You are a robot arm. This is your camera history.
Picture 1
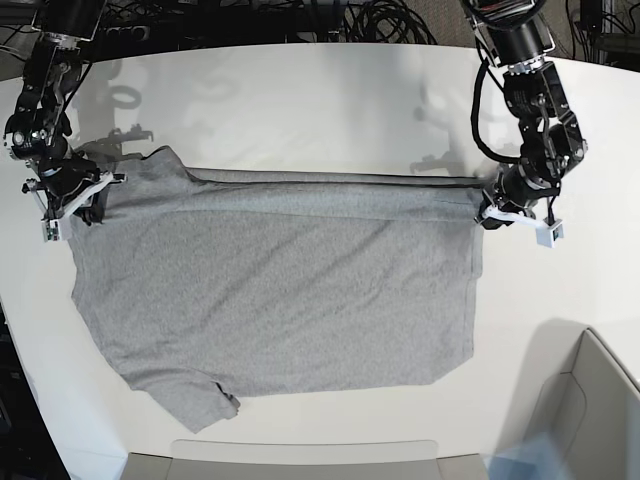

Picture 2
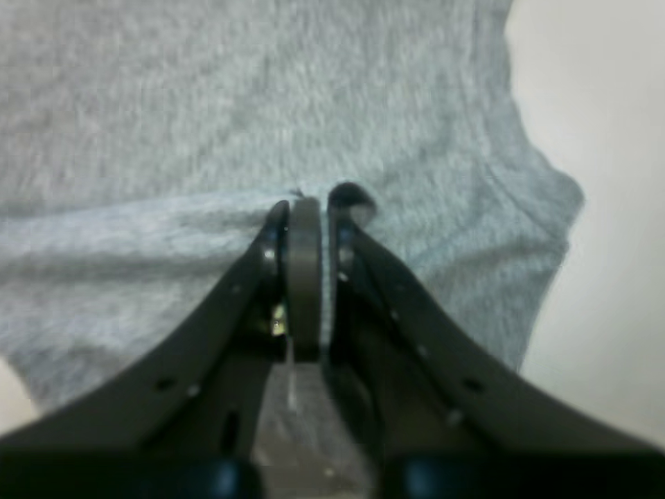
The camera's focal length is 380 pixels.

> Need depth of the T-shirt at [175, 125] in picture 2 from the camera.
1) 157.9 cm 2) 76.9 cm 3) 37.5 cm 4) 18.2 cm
4
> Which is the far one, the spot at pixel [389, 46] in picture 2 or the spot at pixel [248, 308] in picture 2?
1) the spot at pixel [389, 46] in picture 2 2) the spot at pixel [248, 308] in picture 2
1
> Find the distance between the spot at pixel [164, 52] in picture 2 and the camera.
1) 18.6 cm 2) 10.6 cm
1
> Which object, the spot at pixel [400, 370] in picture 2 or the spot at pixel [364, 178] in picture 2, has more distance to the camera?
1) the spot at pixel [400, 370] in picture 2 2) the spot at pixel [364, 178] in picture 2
2
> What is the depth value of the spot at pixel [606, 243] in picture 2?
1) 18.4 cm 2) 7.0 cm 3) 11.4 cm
1
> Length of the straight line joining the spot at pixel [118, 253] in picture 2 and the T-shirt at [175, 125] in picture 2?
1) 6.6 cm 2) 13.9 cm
1
